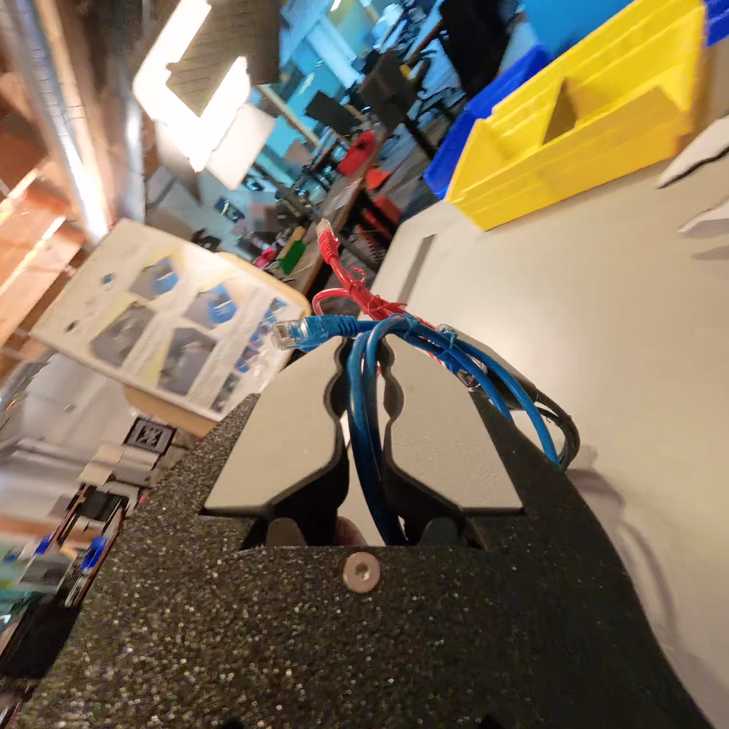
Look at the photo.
(1) Give me the depth of the spot at pixel (601, 315).
(A) 17.4 cm
(B) 8.6 cm
(C) 35.0 cm
(D) 70.6 cm
Solution: (C)
(2) Straight-line distance, the spot at pixel (601, 315) to the spot at pixel (202, 32)?
(A) 117.0 cm
(B) 217.9 cm
(C) 62.8 cm
(D) 405.9 cm
Solution: (C)
(3) distance camera the spot at pixel (107, 19)
(A) 62.6 cm
(B) 266.8 cm
(C) 129.2 cm
(D) 30.3 cm
Solution: (B)
(4) What distance is the spot at pixel (474, 342) from the camera at?
(A) 20.2 cm
(B) 5.6 cm
(C) 13.2 cm
(D) 8.6 cm
Solution: (A)
(5) Need the closer of the spot at pixel (156, 57) and the spot at pixel (477, 10) to the camera.
(A) the spot at pixel (477, 10)
(B) the spot at pixel (156, 57)
Solution: (B)
(6) The spot at pixel (36, 121) is how far from the camera?
(A) 246.7 cm
(B) 122.5 cm
(C) 496.6 cm
(D) 60.9 cm
Solution: (A)
